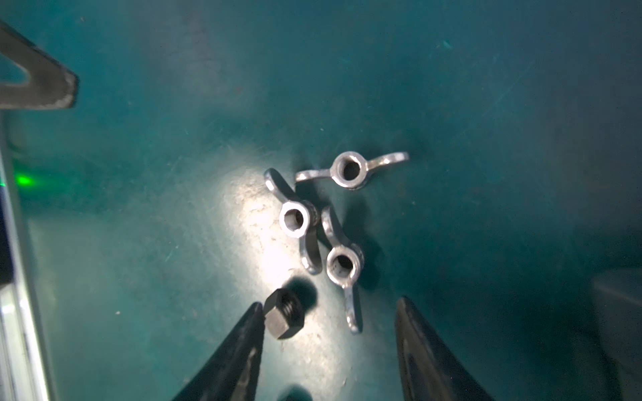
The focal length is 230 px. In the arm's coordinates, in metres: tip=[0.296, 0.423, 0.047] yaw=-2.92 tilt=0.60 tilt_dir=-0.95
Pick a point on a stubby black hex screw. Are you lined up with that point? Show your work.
Stubby black hex screw: at (285, 318)
Going straight down, the gripper lands at: (335, 295)
Error right in the image ≈ -0.022 m
Error up in the image ≈ -0.006 m
Image right, in the arm's axes = (cos(yaw), sin(yaw)) = (cos(-2.92), sin(-2.92)) = (-0.976, -0.220)
Image up, in the arm's axes = (-sin(yaw), cos(yaw)) = (0.220, -0.976)
Move = error right * image right + error up * image up = -0.022 * (-0.976, -0.220) + (-0.006) * (0.220, -0.976) = (0.020, 0.011) m
Target = tip + move = (0.296, 0.423) + (0.020, 0.011) = (0.316, 0.434) m
Length of the move = sqrt(0.020^2 + 0.011^2) = 0.023 m
Lined up (within 0.02 m)? 0.023 >= 0.02, so no
